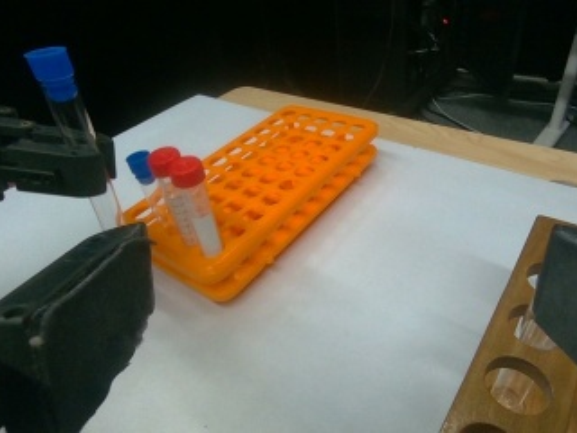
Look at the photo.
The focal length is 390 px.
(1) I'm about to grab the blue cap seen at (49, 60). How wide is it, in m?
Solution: 0.015 metres, roughly.
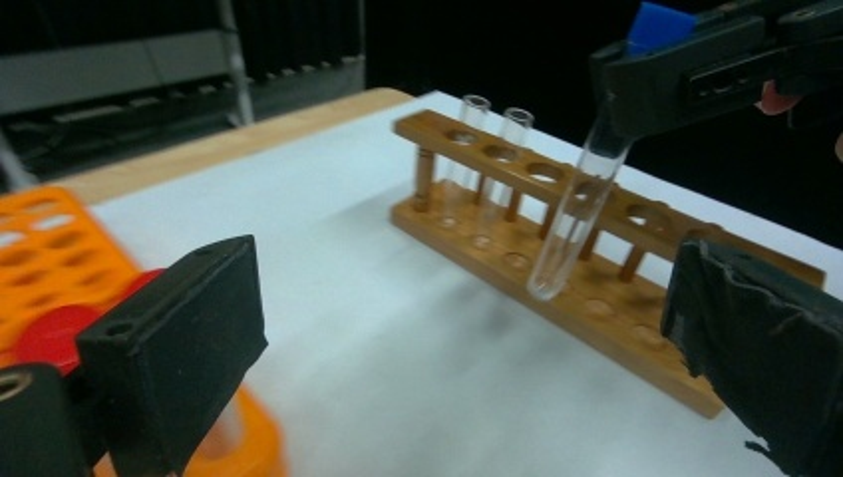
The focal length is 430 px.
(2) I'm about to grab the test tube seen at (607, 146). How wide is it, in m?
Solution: 0.013 metres, roughly.
